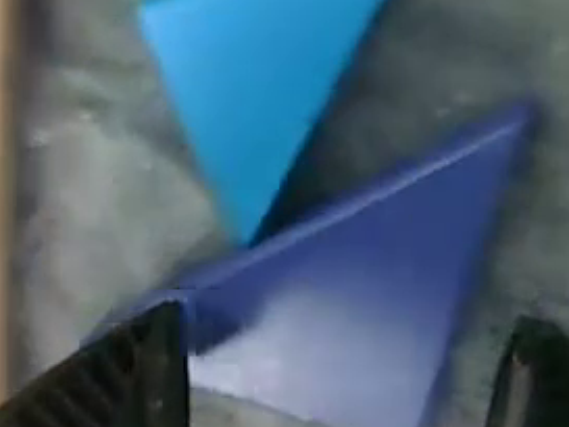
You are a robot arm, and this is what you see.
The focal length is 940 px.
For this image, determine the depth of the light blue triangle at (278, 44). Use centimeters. 11.1 cm
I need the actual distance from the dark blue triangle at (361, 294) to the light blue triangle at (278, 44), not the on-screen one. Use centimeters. 3.6 cm
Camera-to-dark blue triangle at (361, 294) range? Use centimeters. 12.6 cm
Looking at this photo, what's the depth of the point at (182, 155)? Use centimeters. 12.5 cm
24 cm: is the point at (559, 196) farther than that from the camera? no
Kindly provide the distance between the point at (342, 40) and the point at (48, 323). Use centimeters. 6.3 cm
